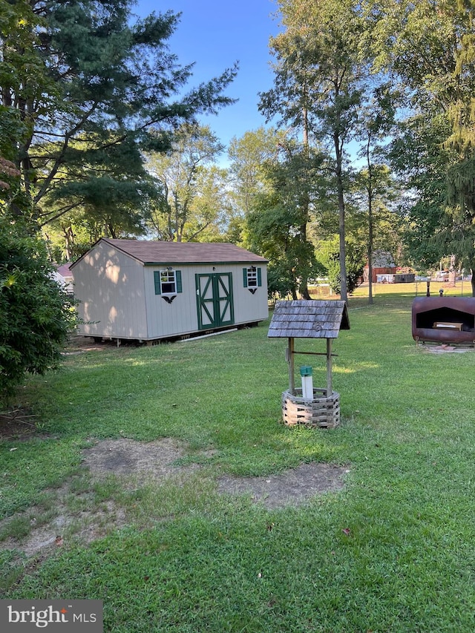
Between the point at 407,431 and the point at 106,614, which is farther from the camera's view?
the point at 407,431

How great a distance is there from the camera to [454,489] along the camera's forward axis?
2711 mm

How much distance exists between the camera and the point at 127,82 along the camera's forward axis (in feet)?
32.5

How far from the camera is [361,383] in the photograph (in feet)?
18.2

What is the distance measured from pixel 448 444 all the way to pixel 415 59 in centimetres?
1626

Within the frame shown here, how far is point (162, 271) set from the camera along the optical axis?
9781 millimetres

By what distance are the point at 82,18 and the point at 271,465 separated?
10.6m

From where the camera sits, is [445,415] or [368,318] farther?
[368,318]

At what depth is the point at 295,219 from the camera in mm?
18297

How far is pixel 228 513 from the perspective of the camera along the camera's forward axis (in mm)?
2529

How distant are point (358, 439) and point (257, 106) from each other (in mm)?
17004

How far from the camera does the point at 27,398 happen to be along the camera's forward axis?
17.5ft

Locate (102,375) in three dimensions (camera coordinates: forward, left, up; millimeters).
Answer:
(6641, 2313, -1019)

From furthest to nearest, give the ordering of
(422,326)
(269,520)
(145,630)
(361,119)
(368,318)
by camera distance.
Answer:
(361,119) > (368,318) > (422,326) > (269,520) > (145,630)

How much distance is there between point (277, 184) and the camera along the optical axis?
18.2 meters

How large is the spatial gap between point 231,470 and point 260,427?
2.92ft

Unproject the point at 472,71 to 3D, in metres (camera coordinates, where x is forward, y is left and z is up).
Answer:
(13.59, -8.25, 8.60)

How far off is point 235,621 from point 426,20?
1672cm

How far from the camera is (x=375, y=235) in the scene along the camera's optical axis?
22.3 m

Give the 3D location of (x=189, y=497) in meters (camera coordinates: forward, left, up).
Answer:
(2.73, 0.34, -1.28)

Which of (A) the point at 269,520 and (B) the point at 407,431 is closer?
(A) the point at 269,520

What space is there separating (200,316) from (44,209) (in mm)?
7192

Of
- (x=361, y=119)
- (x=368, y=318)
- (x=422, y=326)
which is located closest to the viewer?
(x=422, y=326)
